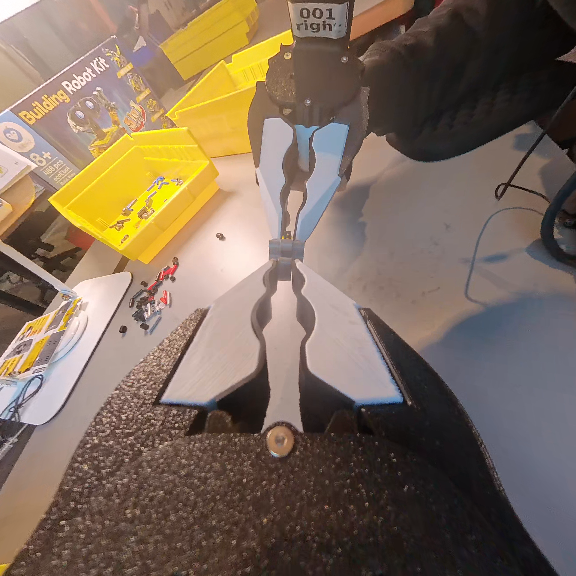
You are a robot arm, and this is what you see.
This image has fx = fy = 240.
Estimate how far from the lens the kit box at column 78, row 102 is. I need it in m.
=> 0.474 m
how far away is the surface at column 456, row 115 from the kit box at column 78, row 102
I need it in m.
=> 0.656 m
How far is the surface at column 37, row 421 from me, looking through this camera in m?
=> 0.292 m
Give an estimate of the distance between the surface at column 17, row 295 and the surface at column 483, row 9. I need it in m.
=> 3.175 m
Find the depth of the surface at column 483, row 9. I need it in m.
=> 0.224 m
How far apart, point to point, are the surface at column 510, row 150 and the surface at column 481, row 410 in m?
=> 0.255 m
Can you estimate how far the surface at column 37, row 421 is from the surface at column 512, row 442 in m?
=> 0.462 m
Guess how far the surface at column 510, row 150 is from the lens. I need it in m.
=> 0.242 m
